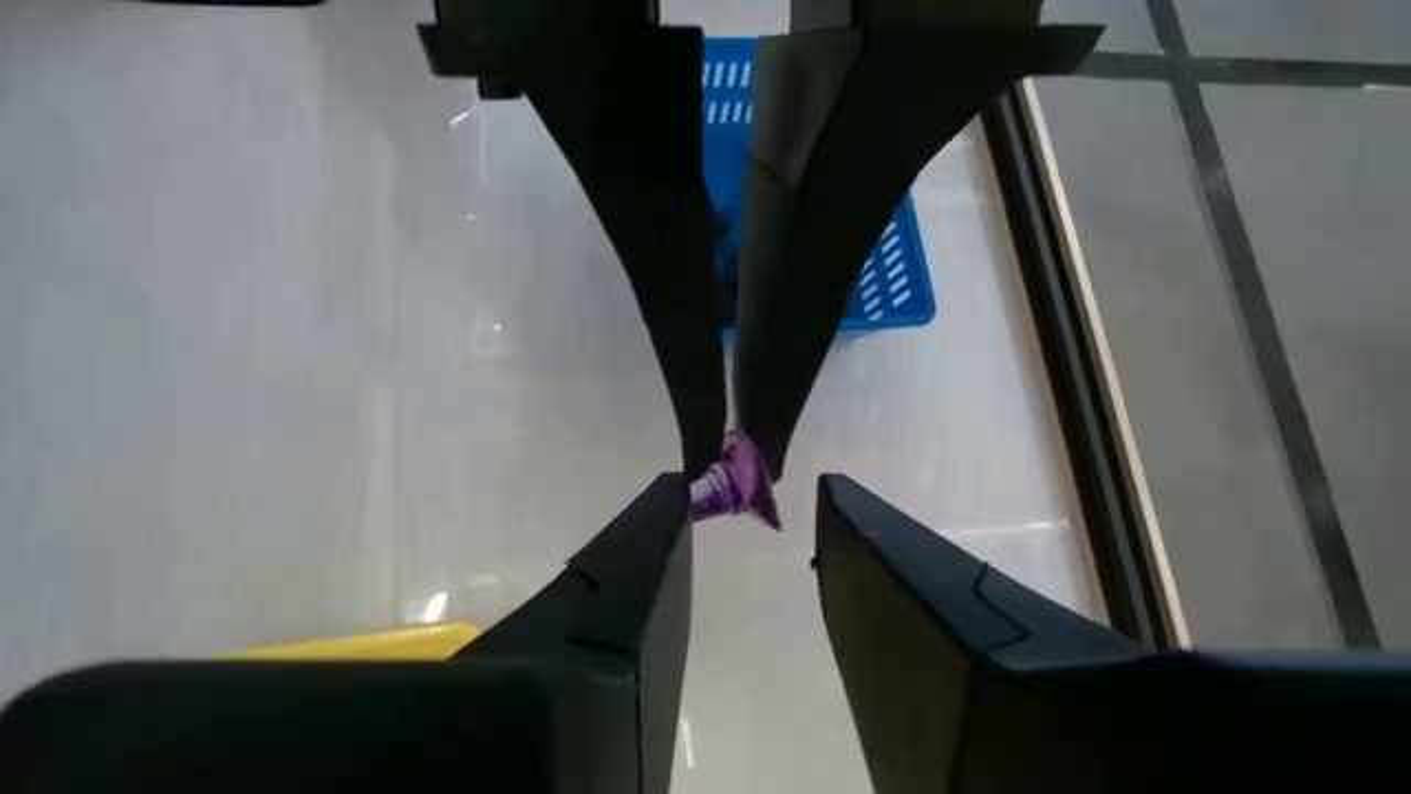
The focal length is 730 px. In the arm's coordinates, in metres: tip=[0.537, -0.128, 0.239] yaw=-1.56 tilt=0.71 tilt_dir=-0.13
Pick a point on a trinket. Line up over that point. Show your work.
Trinket: pixel (733, 479)
Going straight down, the gripper lands at: (661, 609)
Offset right in the image: about -0.004 m
Offset up in the image: about 0.009 m
Image right, in the arm's axes = (cos(yaw), sin(yaw)) = (cos(-1.56), sin(-1.56)) = (0.011, -1.000)
Image up, in the arm's axes = (-sin(yaw), cos(yaw)) = (1.000, 0.011)
Move = offset right * image right + offset up * image up = -0.004 * (0.011, -1.000) + 0.009 * (1.000, 0.011) = (0.009, 0.004) m
Target = tip + move = (0.537, -0.128) + (0.009, 0.004) = (0.546, -0.124) m
Length of the move = sqrt(0.009^2 + 0.004^2) = 0.010 m
Lined up to begin with (within 0.02 m)? 0.010 < 0.02, so yes
